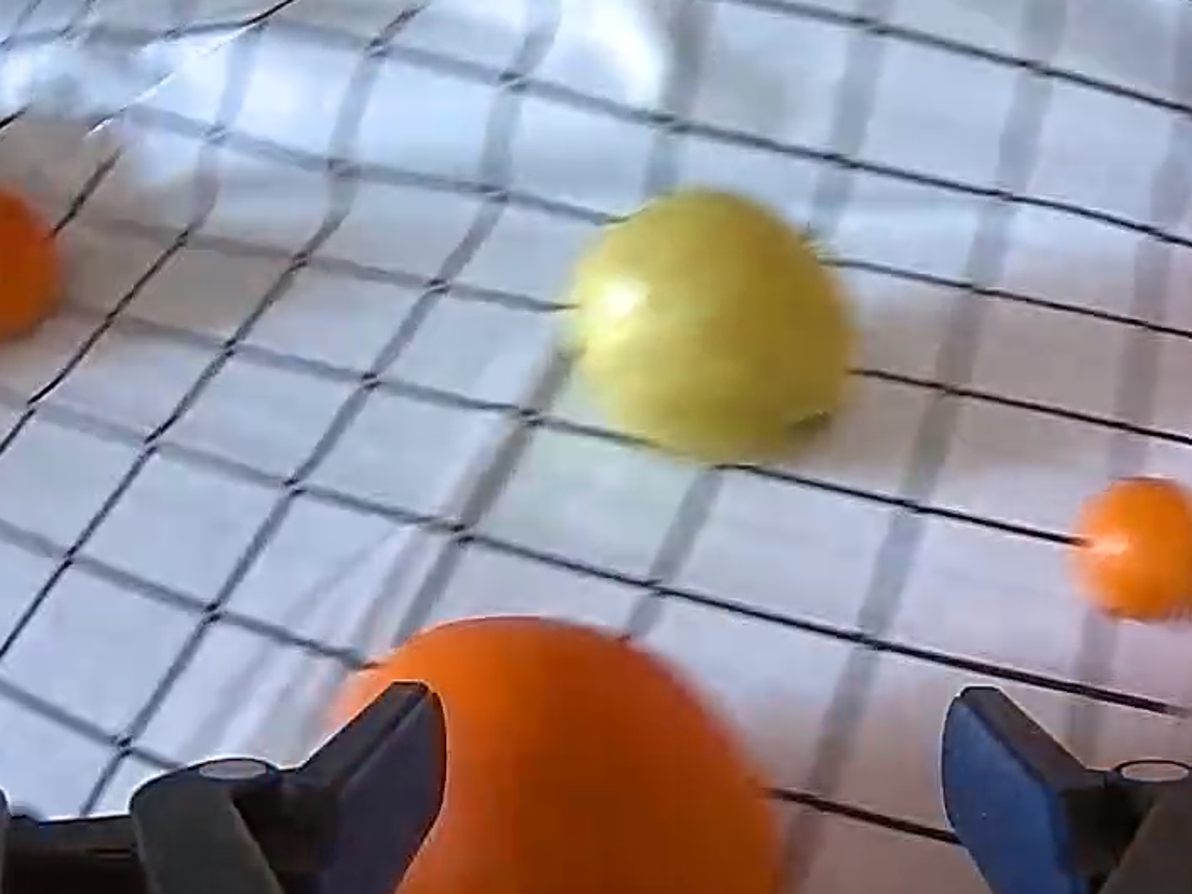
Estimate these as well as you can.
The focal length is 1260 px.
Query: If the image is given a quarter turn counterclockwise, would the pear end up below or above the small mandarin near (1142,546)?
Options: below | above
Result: below
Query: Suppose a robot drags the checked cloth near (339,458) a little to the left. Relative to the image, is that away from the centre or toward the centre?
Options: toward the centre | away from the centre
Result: away from the centre
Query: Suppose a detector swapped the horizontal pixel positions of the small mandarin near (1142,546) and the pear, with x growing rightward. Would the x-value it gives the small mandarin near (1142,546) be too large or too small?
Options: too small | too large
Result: too small
